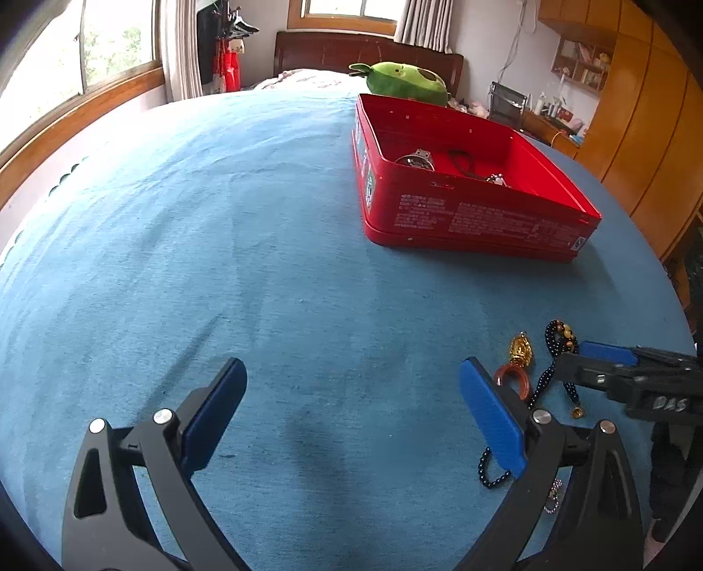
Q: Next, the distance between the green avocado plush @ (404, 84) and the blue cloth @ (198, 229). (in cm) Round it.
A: roughly 50 centimeters
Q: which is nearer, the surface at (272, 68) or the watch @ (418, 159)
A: The watch @ (418, 159), it seems.
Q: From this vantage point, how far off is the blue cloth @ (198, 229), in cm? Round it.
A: Depth: 19 centimeters.
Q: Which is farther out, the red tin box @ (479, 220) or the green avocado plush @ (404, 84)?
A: It would be the green avocado plush.
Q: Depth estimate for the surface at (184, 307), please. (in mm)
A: Roughly 149 millimeters.
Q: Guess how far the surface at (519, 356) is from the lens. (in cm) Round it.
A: It's 15 centimeters away.
